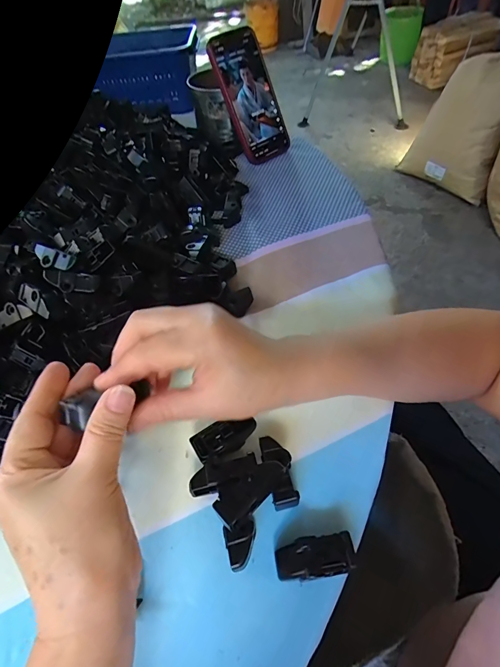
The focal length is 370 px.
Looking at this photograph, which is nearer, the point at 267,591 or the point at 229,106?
the point at 267,591

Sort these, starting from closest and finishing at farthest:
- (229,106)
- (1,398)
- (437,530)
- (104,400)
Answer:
1. (104,400)
2. (1,398)
3. (437,530)
4. (229,106)

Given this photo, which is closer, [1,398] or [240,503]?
[240,503]

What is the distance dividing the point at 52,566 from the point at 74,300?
0.206m

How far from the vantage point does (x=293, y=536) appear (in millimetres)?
247

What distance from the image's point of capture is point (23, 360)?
296 mm

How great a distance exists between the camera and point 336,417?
29.2cm

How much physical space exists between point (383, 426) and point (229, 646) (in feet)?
0.577

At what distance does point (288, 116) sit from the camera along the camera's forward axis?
252.6 cm

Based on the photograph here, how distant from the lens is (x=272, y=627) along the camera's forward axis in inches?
8.69

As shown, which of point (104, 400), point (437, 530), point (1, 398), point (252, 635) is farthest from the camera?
point (437, 530)

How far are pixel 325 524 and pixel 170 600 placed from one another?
0.110m

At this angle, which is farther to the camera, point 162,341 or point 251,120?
point 251,120

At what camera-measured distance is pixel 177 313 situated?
0.733 ft

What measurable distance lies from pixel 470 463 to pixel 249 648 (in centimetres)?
41.4

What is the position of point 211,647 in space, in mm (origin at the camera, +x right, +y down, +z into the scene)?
(-23, 183, 216)

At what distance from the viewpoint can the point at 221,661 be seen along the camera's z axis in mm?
213

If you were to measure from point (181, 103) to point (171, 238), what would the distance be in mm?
430

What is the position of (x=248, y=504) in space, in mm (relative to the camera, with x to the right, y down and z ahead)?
(-1, 104, 224)

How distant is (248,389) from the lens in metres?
0.219

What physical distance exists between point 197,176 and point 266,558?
44.2cm

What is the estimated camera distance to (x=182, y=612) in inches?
8.94

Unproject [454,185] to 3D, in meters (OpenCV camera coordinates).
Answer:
(0.962, -0.698, 1.743)
